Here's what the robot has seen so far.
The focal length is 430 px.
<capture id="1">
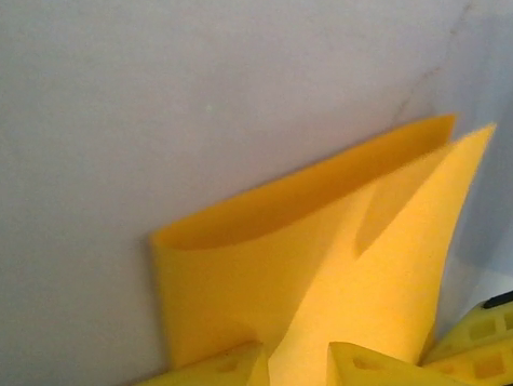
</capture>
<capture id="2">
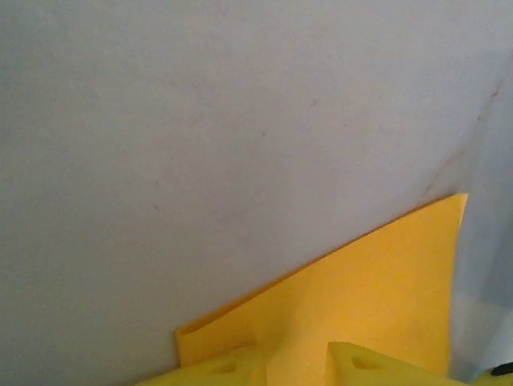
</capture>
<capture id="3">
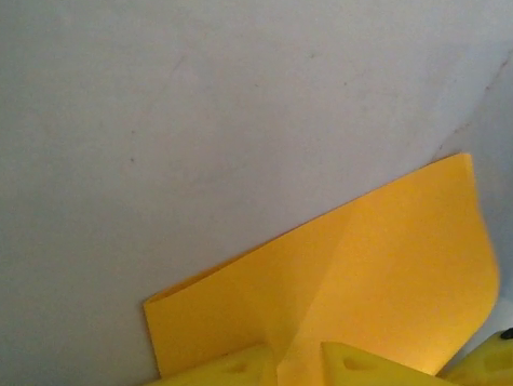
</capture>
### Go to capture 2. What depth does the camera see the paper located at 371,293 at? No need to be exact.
4 inches.

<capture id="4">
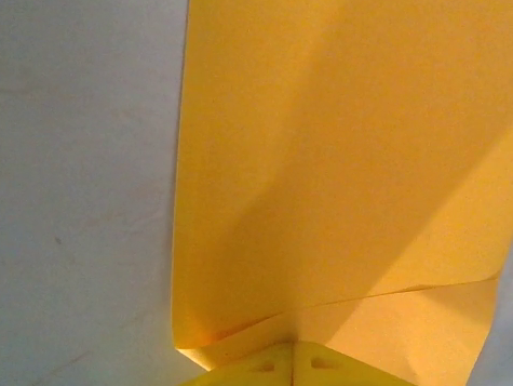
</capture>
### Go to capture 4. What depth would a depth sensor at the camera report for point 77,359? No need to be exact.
3 inches.

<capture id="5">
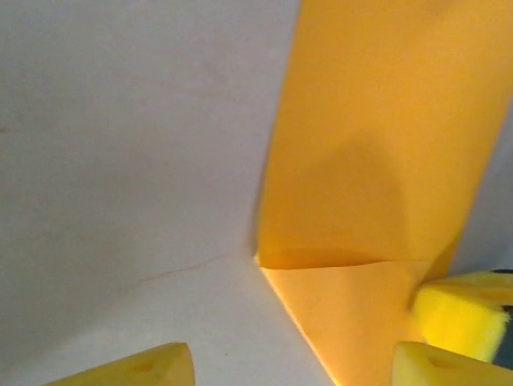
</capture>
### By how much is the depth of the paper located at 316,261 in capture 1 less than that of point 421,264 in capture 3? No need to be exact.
1 inch.

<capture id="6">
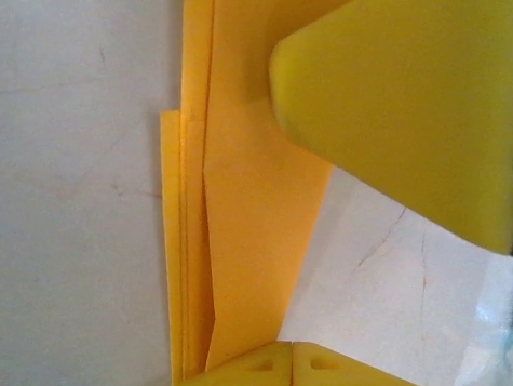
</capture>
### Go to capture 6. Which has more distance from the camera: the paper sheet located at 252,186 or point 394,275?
Point 394,275.

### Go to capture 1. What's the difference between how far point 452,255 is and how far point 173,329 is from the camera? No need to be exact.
3 inches.

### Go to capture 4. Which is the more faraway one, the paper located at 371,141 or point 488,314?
Point 488,314.

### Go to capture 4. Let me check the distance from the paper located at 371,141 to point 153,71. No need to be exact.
2 inches.

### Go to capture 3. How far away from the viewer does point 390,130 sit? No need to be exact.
4 inches.

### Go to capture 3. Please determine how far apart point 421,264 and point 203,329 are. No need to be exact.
3 inches.

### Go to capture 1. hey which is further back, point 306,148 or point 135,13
Point 306,148.

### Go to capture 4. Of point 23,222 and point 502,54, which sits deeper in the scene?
Point 502,54.

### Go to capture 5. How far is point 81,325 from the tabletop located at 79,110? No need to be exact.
2 inches.

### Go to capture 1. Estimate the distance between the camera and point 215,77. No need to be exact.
3 inches.

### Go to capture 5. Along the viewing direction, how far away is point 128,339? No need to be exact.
4 inches.

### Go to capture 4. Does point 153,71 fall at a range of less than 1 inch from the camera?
No.

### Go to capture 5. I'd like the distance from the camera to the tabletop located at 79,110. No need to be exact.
4 inches.

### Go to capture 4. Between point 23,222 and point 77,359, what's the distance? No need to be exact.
1 inch.

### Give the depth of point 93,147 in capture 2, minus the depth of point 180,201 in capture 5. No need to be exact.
-2 inches.

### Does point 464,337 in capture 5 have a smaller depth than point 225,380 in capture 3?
No.

